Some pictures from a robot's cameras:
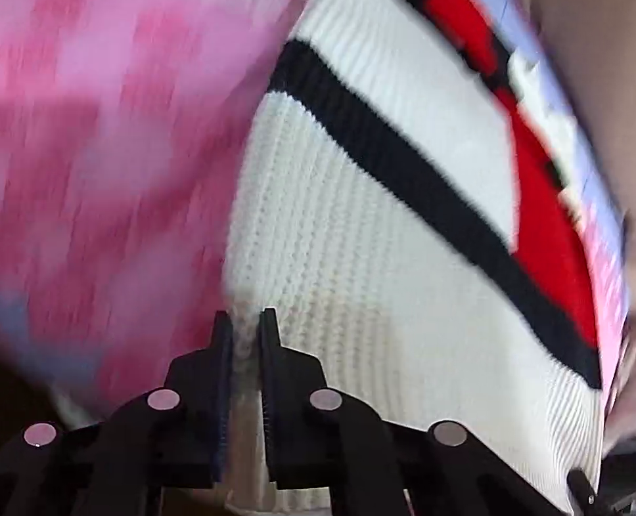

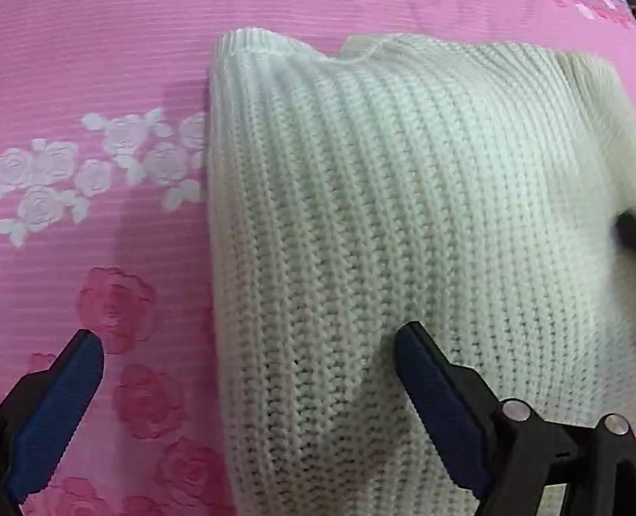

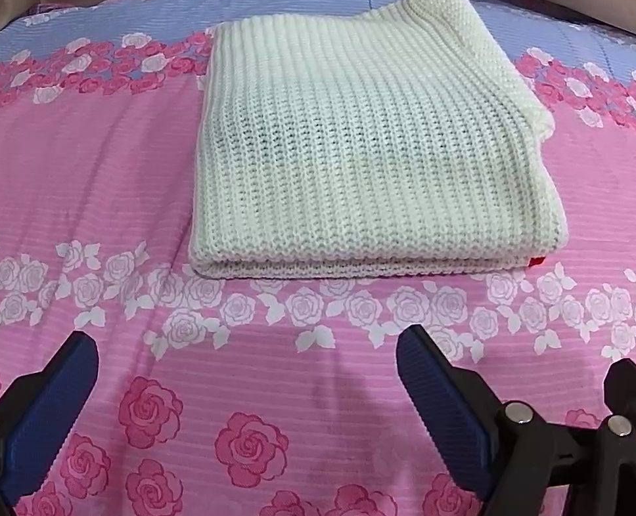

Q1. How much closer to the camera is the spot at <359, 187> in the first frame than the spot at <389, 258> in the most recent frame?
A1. 0.062 m

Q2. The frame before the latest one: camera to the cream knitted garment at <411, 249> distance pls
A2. 0.129 m

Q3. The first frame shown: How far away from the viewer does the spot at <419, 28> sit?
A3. 0.264 m

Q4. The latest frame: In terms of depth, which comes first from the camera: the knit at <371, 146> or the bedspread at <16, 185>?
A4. The knit

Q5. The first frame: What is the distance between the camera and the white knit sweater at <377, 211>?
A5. 0.173 m

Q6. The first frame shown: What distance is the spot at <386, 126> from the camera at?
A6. 0.193 m

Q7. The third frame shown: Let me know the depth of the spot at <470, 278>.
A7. 0.243 m

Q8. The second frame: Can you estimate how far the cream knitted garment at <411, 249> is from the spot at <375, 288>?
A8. 0.017 m

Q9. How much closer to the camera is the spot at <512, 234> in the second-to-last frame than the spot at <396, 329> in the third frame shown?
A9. 0.084 m

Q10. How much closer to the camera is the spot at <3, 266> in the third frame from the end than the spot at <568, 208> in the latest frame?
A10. 0.159 m

